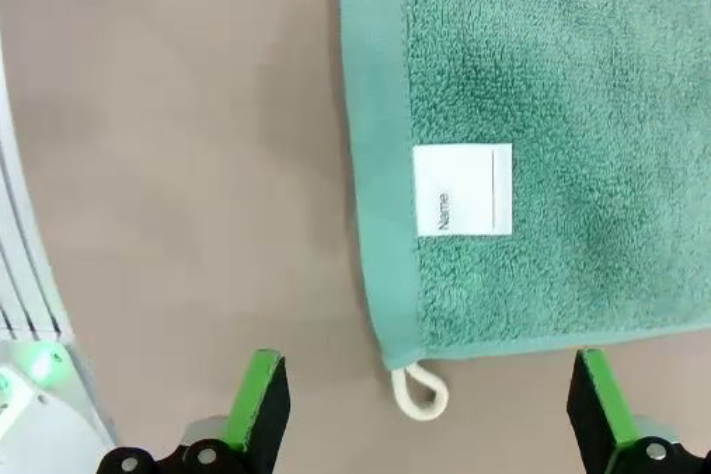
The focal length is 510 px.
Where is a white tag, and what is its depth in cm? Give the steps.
Location: (464, 188)
Edges: (415, 190), (510, 188)
Apparent size = √((510 - 415)² + (190 - 188)²) = 95 px
Actual size ≈ 3.1 cm
Depth = focal length · actual size / apparent size = 510 · 3.1 / 95 = 16.6 cm
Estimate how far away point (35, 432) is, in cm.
32.0
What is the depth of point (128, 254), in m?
0.167
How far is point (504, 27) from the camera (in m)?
0.143
